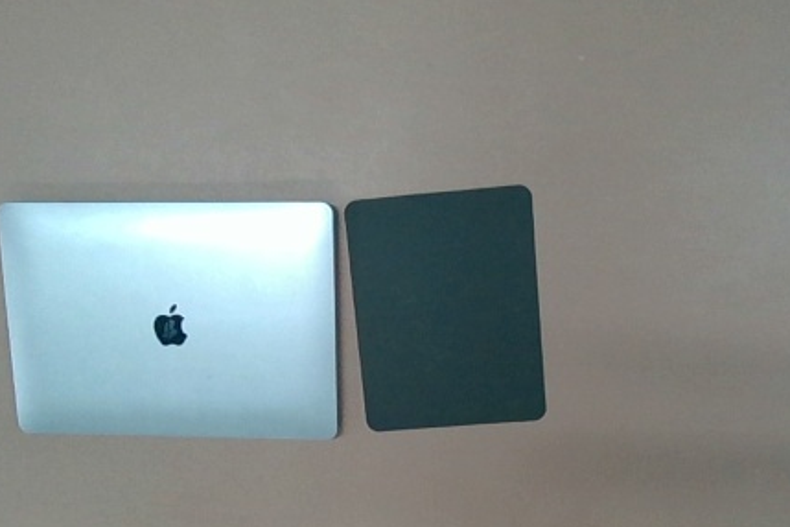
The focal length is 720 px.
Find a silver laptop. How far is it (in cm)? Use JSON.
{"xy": [164, 316], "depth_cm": 64.1}
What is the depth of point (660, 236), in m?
0.620
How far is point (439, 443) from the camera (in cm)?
65.8
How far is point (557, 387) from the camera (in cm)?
64.5
